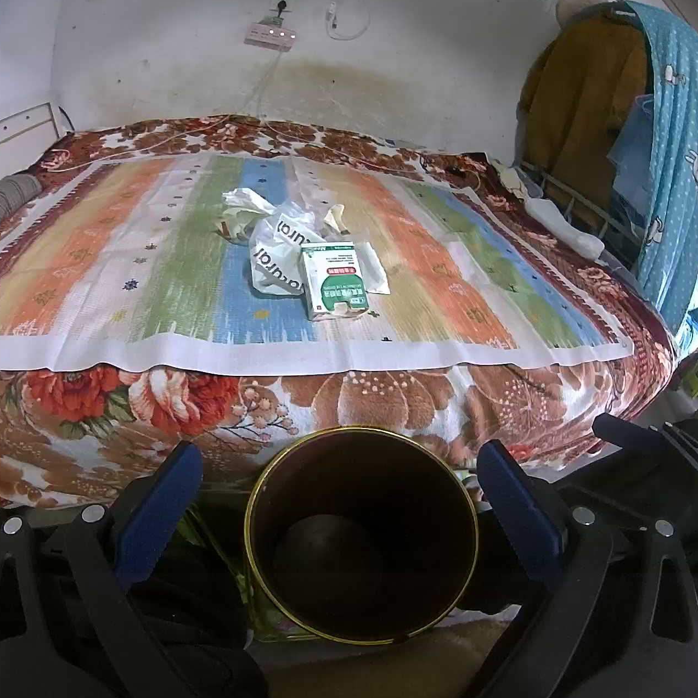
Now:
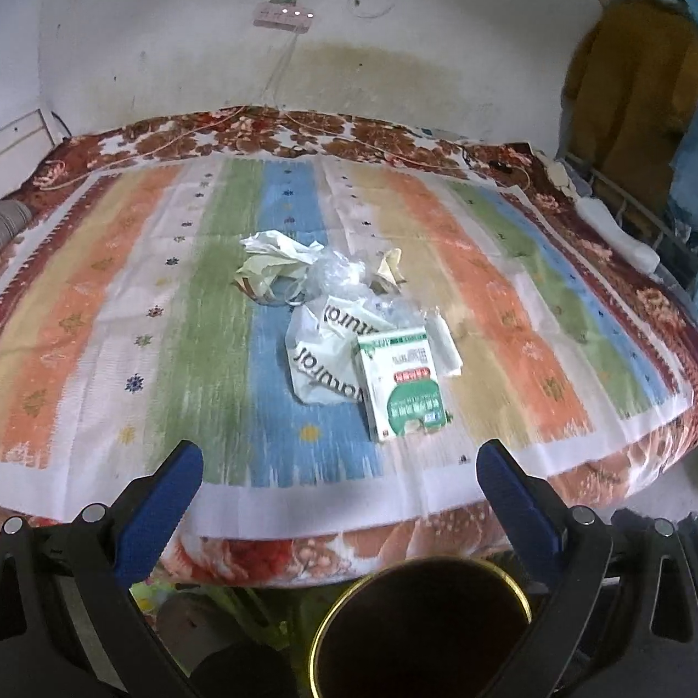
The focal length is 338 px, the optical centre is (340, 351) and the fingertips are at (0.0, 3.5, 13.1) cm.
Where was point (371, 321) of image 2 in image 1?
[313, 239]
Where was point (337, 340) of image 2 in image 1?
[286, 246]
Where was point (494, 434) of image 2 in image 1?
[414, 329]
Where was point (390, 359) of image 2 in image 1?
[324, 259]
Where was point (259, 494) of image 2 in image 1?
[218, 346]
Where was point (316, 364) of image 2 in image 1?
[270, 261]
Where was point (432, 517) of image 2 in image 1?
[358, 375]
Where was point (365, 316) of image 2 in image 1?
[309, 234]
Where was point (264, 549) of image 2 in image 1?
[216, 386]
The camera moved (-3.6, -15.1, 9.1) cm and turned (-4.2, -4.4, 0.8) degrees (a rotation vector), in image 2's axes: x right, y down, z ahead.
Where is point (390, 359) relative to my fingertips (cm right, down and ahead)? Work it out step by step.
Match in image 1: (324, 259)
Lens distortion: small
With the camera's turn undone = (324, 259) rotated by (4.2, 4.4, -0.8) degrees = (348, 232)
Parallax in y = 232 - 359 = -127 px
Pixels from centre = 232 - 351 = -119 px
Depth = (focal length × move down - pixels from centre × move ahead) / parallax = (338 × (-15.1) - (-119) × 9.1) / (-127) = (-5103.8 - (-1082.9)) / (-127) = -4020.9 / (-127) = 31.7 cm
Right of the camera = (x - centre x) × depth / focal length = (390 - 340) × 31.7 / 338 = 4.7 cm
Down from the camera = (y - centre y) × depth / focal length = (359 - 351) × 31.7 / 338 = 0.8 cm
From the fingertips = (right, down, depth) - fingertips = (4.7, 0.8, 31.7) - (0.0, 3.5, 13.1) = (4.7, -2.7, 18.6) cm
If I closed now, would that point be between the fingertips? no
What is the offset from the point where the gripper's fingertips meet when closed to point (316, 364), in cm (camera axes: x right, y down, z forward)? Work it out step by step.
Match in image 1: (270, 261)
Lens distortion: small
With the camera's turn undone = (270, 261) rotated by (4.2, 4.4, -0.8) degrees = (294, 236)
Parallax in y = 236 - 364 = -128 px
Pixels from centre = 236 - 351 = -115 px
Depth = (focal length × move down - pixels from centre × move ahead) / parallax = (338 × (-15.1) - (-115) × 9.1) / (-128) = (-5103.8 - (-1046.5)) / (-128) = -4057.3 / (-128) = 31.7 cm
Right of the camera = (x - centre x) × depth / focal length = (316 - 340) × 31.7 / 338 = -2.3 cm
Down from the camera = (y - centre y) × depth / focal length = (364 - 351) × 31.7 / 338 = 1.2 cm
From the fingertips = (right, down, depth) - fingertips = (-2.3, 1.2, 31.7) - (0.0, 3.5, 13.1) = (-2.3, -2.3, 18.6) cm
If I closed now, would that point be between the fingertips? no
